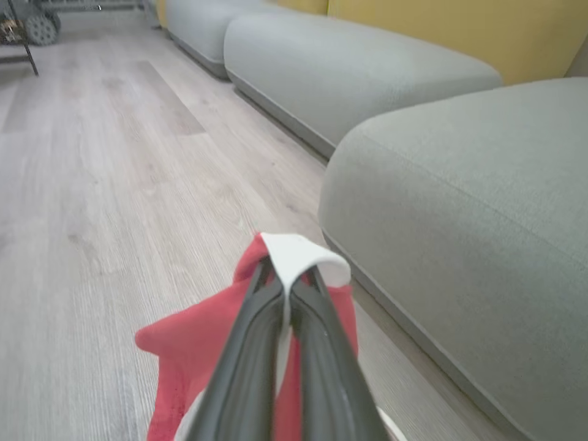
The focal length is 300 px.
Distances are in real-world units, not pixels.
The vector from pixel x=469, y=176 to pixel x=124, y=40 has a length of 298.3 cm.
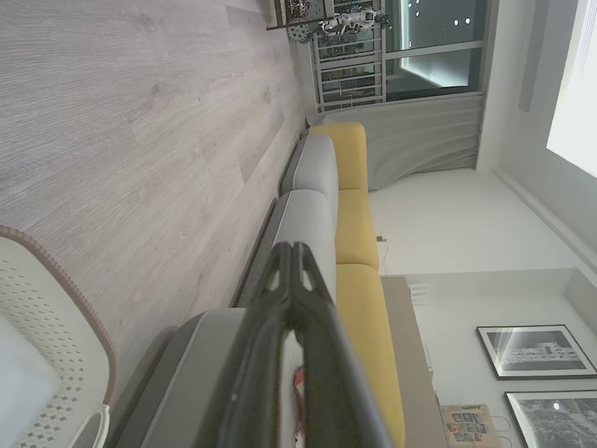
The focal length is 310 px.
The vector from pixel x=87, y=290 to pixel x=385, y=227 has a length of 285.4 cm.
